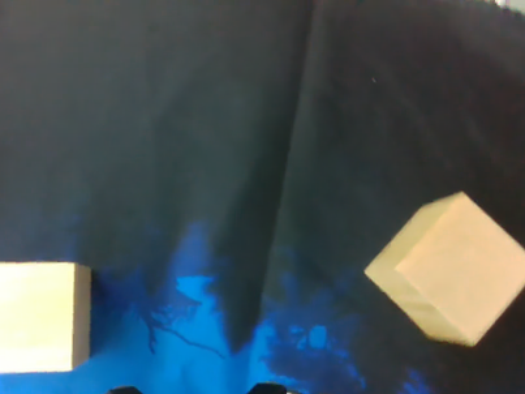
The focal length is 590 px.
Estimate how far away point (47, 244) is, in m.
0.39
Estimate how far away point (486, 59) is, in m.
0.41
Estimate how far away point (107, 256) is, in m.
0.39
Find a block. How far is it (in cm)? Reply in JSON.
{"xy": [454, 269], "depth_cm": 33.0}
